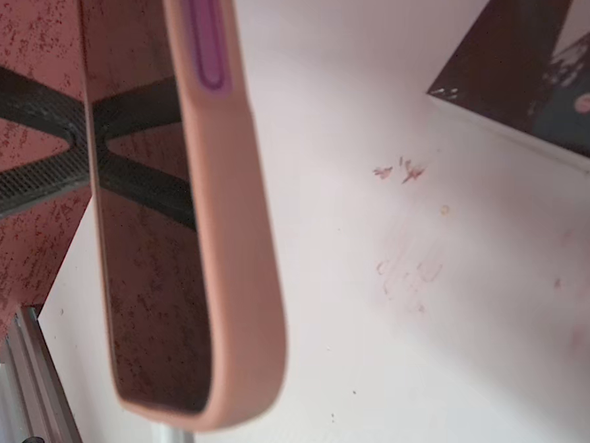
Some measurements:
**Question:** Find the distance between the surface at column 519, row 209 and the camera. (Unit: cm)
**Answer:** Close to 19.4 cm.

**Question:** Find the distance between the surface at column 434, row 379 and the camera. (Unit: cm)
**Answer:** Close to 19.0 cm.

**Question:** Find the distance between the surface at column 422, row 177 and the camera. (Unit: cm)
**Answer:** Close to 22.2 cm.

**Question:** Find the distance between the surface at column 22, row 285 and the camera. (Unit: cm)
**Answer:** Close to 48.8 cm.

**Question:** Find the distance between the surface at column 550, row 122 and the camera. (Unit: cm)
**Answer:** Close to 18.4 cm.

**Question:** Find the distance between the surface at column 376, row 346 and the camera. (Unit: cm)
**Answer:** Close to 20.9 cm.

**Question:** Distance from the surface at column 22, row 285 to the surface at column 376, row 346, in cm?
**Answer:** approx 46.3 cm

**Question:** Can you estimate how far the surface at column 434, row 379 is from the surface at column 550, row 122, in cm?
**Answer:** Somewhere around 9.8 cm.

